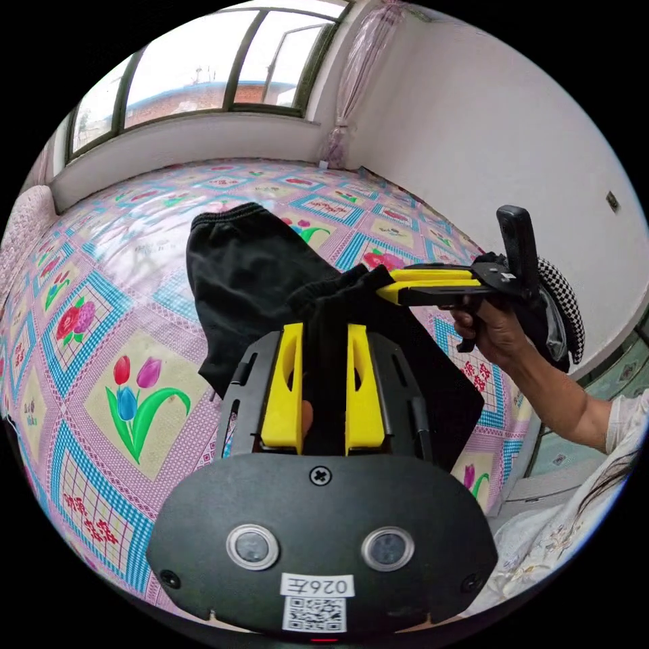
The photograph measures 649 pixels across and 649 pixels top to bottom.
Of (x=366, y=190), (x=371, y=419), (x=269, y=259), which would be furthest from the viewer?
(x=366, y=190)

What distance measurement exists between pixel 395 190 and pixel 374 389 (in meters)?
1.583

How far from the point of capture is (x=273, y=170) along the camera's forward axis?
2.744ft

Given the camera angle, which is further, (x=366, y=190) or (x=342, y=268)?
(x=366, y=190)

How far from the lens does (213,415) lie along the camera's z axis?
18.8cm

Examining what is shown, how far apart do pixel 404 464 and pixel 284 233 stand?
428 mm

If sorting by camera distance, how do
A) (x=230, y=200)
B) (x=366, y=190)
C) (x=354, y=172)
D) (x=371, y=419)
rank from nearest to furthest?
1. (x=371, y=419)
2. (x=230, y=200)
3. (x=366, y=190)
4. (x=354, y=172)

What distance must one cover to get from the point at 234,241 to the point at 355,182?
44.53 inches

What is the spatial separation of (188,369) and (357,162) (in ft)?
6.405

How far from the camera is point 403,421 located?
68 millimetres

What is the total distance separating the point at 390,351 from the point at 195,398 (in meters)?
0.226

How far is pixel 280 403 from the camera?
7.5cm

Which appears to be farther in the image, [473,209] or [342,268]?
[473,209]

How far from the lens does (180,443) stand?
156 millimetres

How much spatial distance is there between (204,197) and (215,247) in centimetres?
42.5

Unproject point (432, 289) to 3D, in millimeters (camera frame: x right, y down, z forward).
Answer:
(94, -38, 152)

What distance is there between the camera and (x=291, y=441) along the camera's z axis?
2.46 inches

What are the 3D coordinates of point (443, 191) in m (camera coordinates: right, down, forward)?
(0.777, -0.932, 0.917)

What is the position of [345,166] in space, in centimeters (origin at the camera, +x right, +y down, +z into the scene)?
(16.1, -142.5, 127.5)

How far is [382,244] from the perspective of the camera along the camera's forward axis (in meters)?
0.539

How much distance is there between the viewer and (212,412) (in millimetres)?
189

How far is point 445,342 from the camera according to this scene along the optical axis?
1.188ft

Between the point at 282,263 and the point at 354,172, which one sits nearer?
the point at 282,263
